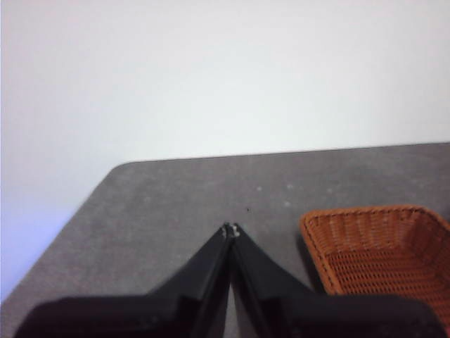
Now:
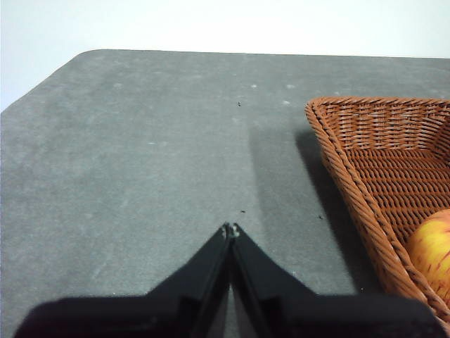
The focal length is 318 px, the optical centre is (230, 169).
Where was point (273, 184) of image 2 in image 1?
hidden
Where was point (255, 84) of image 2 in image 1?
[260, 187]
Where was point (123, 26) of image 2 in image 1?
[148, 143]
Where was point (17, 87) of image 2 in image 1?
[59, 198]
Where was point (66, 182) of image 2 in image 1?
hidden
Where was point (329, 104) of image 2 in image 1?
[318, 217]
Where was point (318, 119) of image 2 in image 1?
[310, 234]
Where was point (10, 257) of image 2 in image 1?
out of view
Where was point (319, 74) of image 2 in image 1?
[314, 172]
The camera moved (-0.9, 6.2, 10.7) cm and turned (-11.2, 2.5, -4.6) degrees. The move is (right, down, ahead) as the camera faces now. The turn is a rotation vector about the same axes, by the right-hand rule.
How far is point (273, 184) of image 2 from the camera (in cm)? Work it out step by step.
Same point in image 1: hidden, so can't triangulate
Depth ≈ 34.3 cm
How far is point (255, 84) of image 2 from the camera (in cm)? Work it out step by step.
Same point in image 1: (260, 187)
Lens distortion: small
Without the rotation = (260, 187) rotated by (11.2, -2.5, 4.6) degrees = (247, 126)
Shift in y = 126 - 84 = 42 px
Pixels from centre = 126 - 169 = -43 px
Depth = (focal length · move down - pixels from centre · move ahead) / shift = (318 · 6.2 - (-43) · 10.7) / 42 = (1971.6 - (-460.1)) / 42 = 2431.7 / 42 = 57.9 cm
